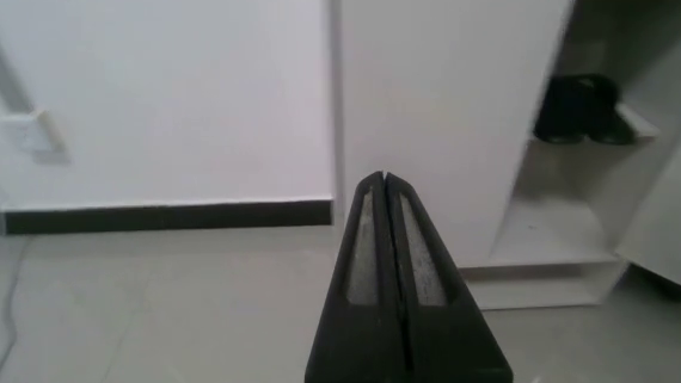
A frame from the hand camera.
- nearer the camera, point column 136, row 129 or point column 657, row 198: point column 657, row 198
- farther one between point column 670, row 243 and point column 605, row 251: point column 605, row 251
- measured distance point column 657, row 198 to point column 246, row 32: 566 mm
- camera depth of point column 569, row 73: 579 mm
